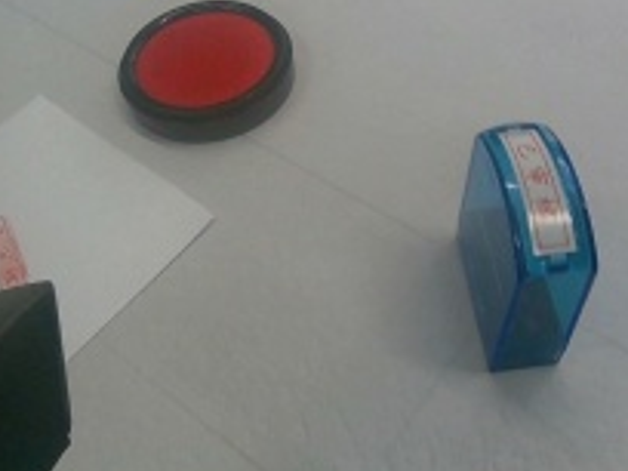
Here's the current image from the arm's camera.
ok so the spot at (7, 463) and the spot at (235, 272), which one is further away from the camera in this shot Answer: spot at (235, 272)
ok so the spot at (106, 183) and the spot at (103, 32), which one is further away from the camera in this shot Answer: spot at (103, 32)
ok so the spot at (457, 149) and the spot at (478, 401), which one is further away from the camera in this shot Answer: spot at (457, 149)
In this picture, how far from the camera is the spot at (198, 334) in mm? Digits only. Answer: 213
